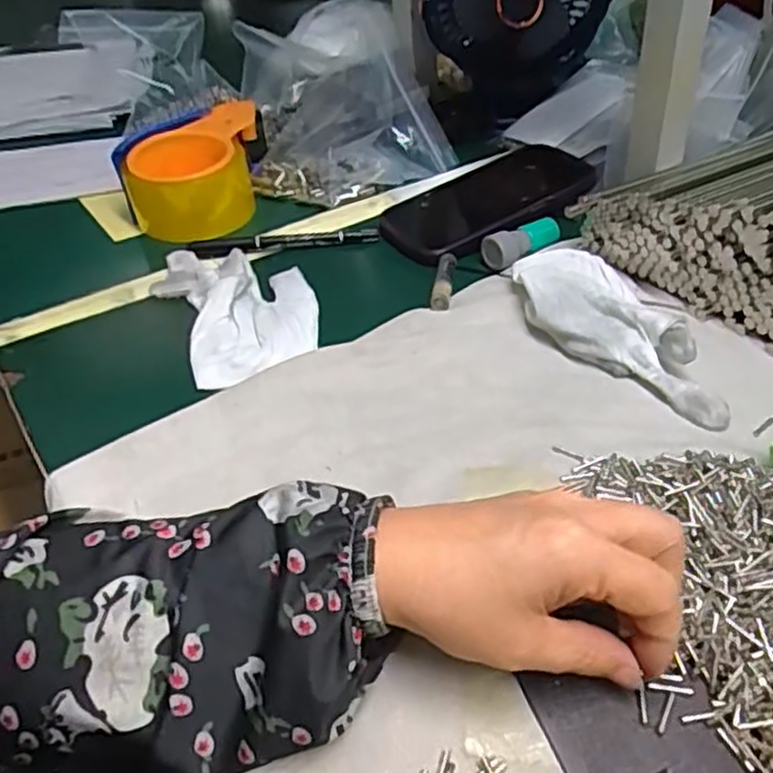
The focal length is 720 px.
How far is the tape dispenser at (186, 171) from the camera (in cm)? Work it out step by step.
Edges: (217, 105), (217, 238)
Real size ≈ 11.1 cm
Apparent size = 238 - 105 = 133 px
Depth = focal length · real size / apparent size = 720 · 11.1 / 133 = 60.1 cm
